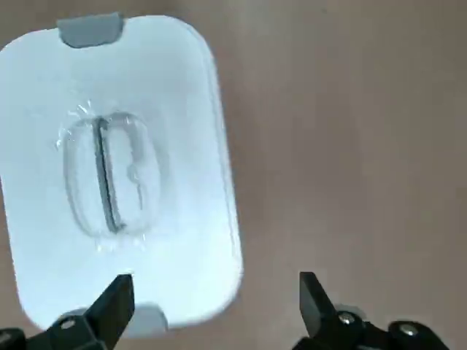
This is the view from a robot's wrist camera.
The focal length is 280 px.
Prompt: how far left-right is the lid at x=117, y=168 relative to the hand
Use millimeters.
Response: Left: 110 millimeters.

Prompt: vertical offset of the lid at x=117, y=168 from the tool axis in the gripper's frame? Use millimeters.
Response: Up: 48 millimeters.

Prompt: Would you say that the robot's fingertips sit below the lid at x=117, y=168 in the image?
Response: Yes.

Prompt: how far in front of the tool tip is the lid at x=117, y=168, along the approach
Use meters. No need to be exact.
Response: 0.13 meters.

